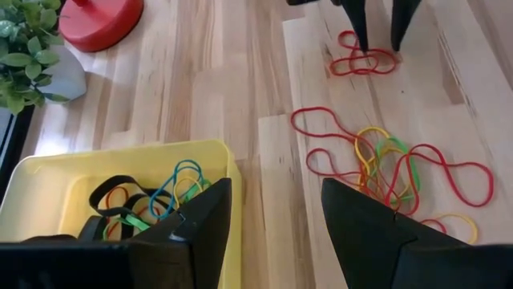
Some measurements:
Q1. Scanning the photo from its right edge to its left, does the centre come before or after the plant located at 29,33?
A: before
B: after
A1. A

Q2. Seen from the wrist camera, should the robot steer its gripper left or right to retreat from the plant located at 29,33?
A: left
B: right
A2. B

